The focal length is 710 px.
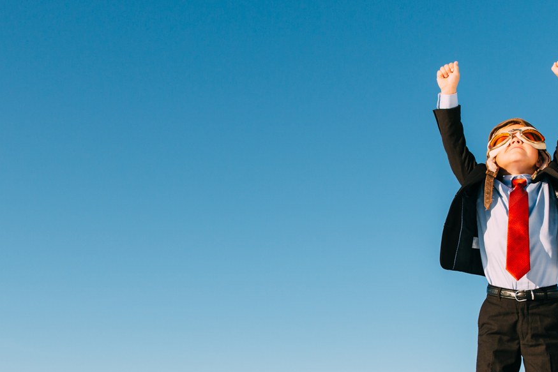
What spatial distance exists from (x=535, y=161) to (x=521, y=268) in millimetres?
395

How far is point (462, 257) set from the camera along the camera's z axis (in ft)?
7.68

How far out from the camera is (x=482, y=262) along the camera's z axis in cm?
235

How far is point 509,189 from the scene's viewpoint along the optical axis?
2.42 m

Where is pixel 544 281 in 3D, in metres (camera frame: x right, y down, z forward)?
(0.87, 0.31, 2.22)

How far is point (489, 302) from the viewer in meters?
2.26

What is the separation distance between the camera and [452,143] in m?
2.52

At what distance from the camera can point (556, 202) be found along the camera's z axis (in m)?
2.33

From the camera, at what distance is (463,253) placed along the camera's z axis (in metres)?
2.34

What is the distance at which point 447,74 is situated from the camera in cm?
255

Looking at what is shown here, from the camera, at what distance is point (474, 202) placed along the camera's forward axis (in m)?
2.42

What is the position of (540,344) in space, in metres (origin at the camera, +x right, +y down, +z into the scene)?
(0.82, 0.49, 2.10)

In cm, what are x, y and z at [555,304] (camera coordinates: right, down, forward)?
(89, 38, 215)
